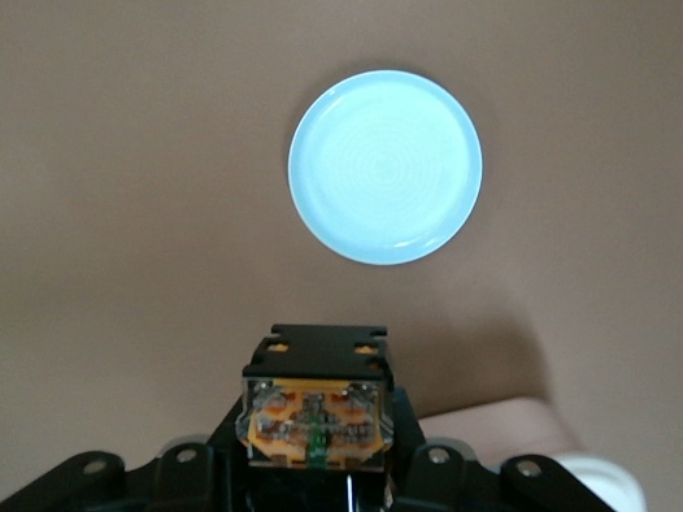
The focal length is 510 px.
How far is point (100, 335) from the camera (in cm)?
55.1
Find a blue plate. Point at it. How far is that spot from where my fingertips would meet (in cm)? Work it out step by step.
Where the fingertips would meet: at (324, 431), depth: about 16.4 cm
Blue plate: at (384, 165), depth: about 49.7 cm
Ahead = object depth - fingertip depth = 49.7 - 16.4 = 33.3 cm
Right of the fingertips: about 3.9 cm
Down from the fingertips: about -13.6 cm
Total distance = sqrt(ahead^2 + right^2 + down^2) = sqrt(33.3^2 + 3.9^2 + (-13.6)^2) = 36.2 cm
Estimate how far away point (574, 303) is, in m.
0.537
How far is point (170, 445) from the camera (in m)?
0.122
